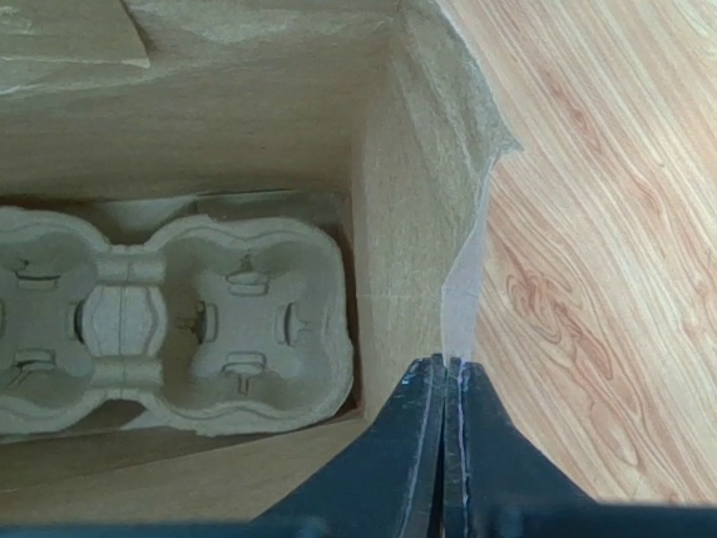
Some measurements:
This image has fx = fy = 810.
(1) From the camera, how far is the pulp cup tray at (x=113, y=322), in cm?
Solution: About 38 centimeters
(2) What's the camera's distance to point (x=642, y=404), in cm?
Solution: About 45 centimeters
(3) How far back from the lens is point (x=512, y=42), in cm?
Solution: About 45 centimeters
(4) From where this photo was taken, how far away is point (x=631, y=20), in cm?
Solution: About 46 centimeters
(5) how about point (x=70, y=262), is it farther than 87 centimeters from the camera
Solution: No
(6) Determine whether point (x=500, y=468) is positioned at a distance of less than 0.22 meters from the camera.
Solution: Yes
